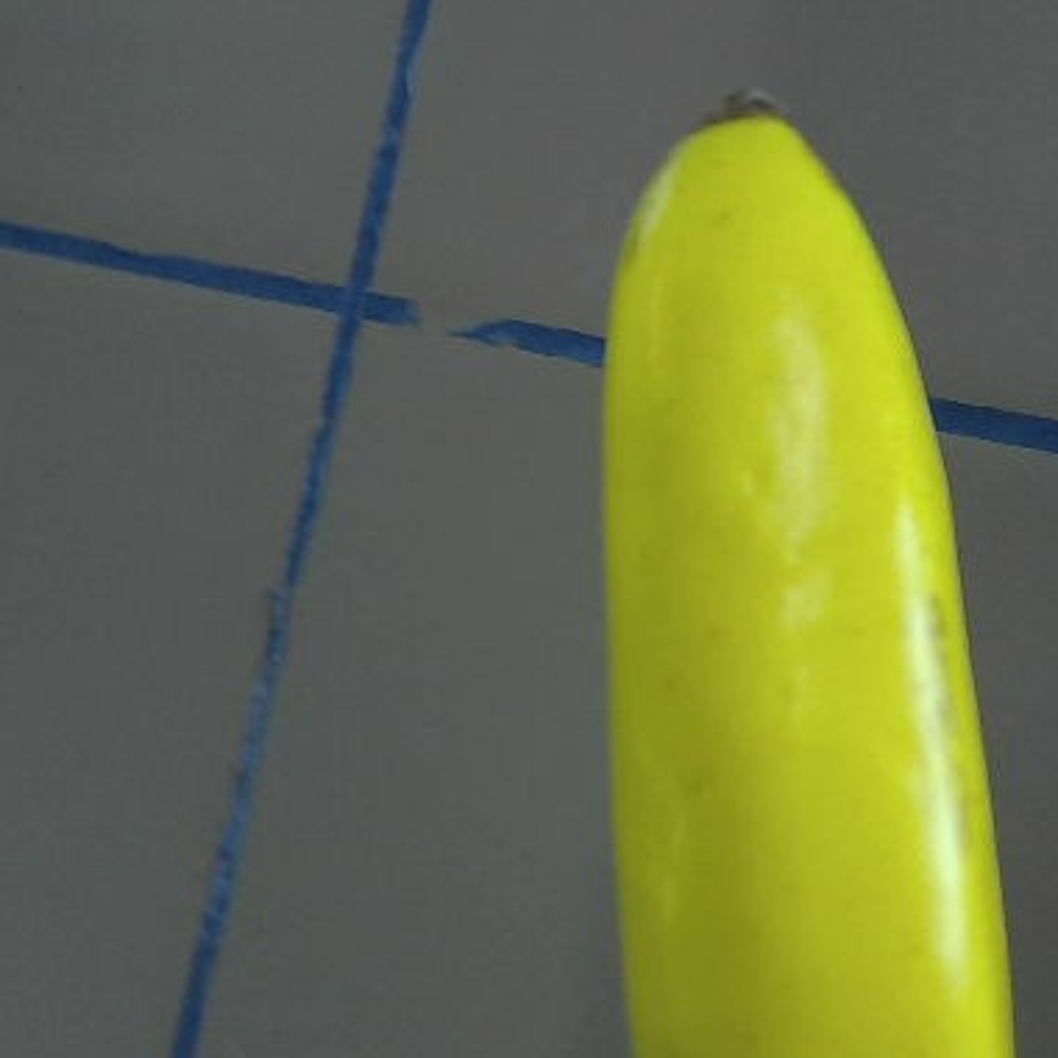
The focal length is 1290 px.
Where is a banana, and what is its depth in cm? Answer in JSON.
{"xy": [814, 953], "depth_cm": 11.8}
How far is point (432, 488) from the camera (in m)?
0.456
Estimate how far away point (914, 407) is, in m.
0.139
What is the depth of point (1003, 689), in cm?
39.0
